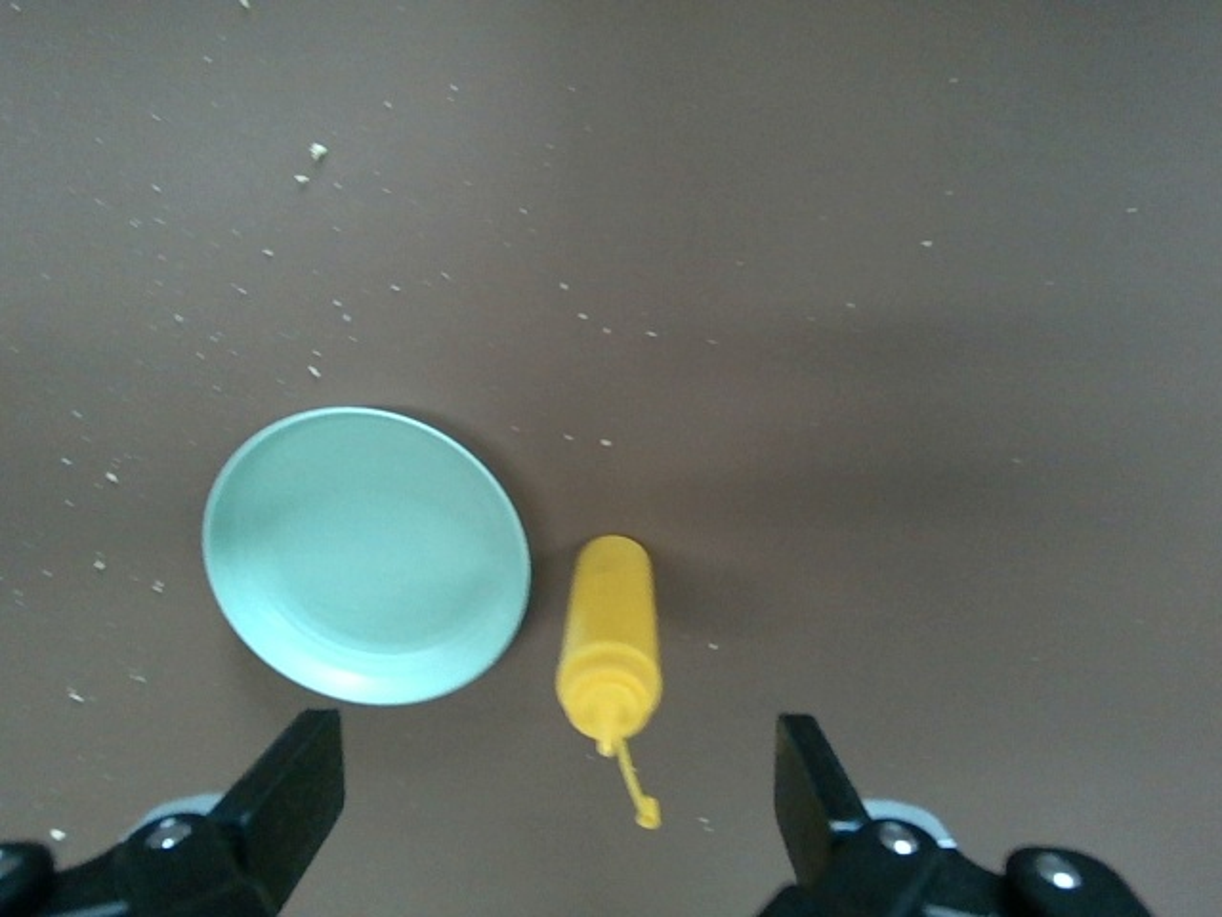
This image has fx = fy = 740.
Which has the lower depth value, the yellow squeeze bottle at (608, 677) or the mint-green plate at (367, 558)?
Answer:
The yellow squeeze bottle
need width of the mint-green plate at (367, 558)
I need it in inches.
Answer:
Approx. 7.8 inches
